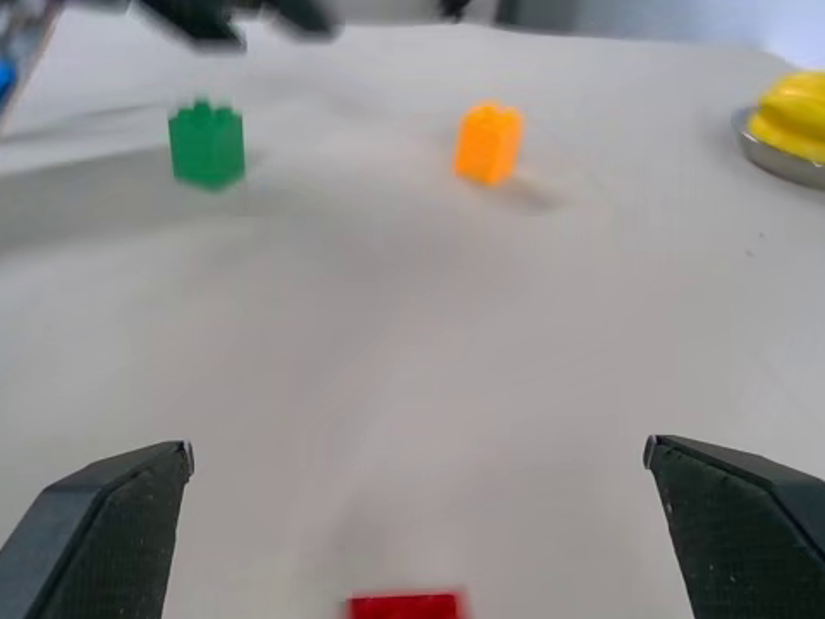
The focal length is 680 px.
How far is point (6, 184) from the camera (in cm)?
39.5
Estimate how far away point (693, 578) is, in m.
0.091
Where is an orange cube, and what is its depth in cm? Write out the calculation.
Position in the image: (490, 138)
Edges: (482, 183), (495, 107)
Size in pixels = sqrt((495 - 482)^2 + (183 - 107)^2) = 77 px
Real size ≈ 4.9 cm
Depth = focal length * real size / size in pixels = 680 * 4.9 / 77 = 43.3 cm
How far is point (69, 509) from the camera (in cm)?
7.1
